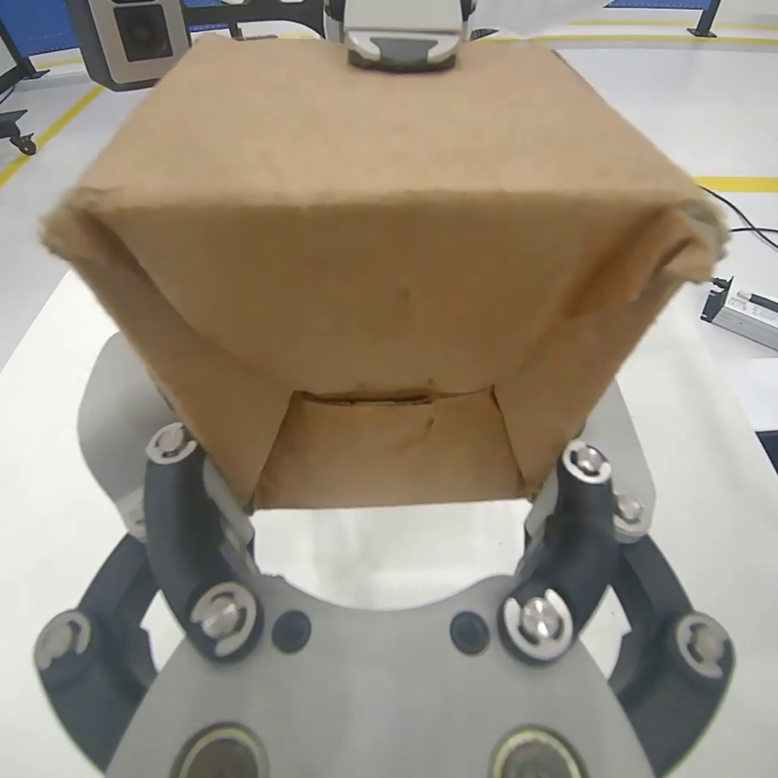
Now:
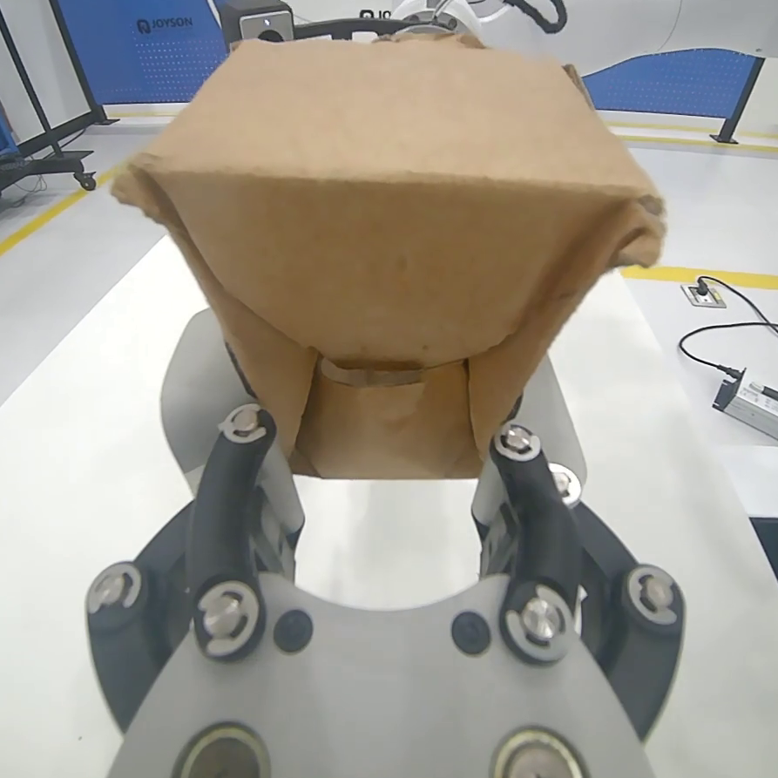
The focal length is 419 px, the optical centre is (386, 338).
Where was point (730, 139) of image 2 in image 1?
[708, 33]
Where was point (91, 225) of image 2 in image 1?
[37, 194]
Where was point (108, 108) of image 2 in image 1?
[35, 59]
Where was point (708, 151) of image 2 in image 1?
[687, 46]
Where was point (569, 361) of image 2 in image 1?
hidden
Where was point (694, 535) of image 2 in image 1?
[717, 474]
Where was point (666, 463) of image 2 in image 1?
[684, 402]
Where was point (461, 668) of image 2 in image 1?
on the gripper
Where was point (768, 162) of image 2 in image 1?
[748, 55]
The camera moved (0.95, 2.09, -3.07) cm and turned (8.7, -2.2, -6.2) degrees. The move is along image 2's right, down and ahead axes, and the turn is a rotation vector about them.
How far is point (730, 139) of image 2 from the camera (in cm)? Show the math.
Match in image 1: (708, 33)
Lens distortion: too large to triangulate
Depth by eye ≈ 261.3 cm
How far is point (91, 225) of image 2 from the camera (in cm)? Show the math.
Match in image 1: (37, 194)
Lens distortion: too large to triangulate
Depth by eye ≈ 183.2 cm
